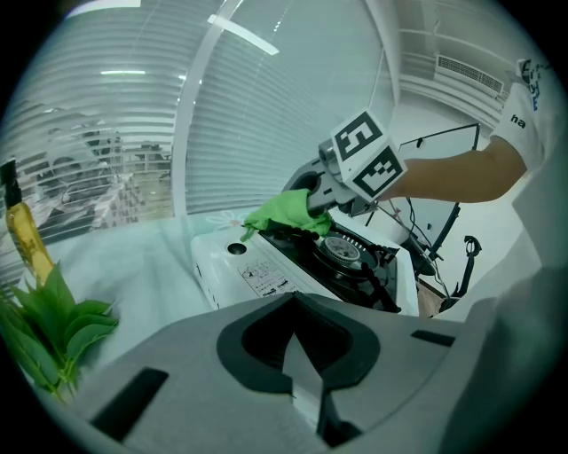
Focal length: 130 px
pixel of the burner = <342, 252>
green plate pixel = Not in this picture
